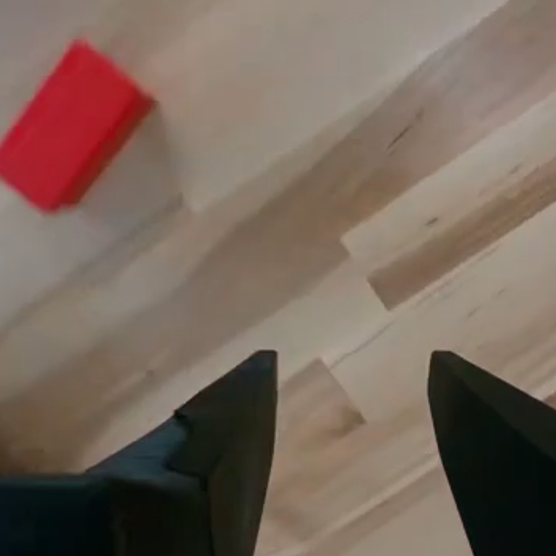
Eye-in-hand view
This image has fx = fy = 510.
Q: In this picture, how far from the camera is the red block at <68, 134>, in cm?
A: 18.4
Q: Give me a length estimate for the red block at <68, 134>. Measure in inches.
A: 2.3
